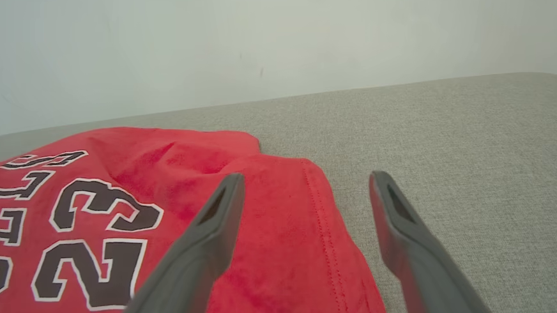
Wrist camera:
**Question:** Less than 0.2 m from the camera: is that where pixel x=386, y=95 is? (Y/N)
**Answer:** N.

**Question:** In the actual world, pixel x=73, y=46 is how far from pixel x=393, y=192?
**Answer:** ~0.747 m

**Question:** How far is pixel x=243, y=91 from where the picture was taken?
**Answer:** It's about 0.646 m away.

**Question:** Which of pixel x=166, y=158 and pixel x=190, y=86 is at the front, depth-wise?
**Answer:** Looks like pixel x=166, y=158.

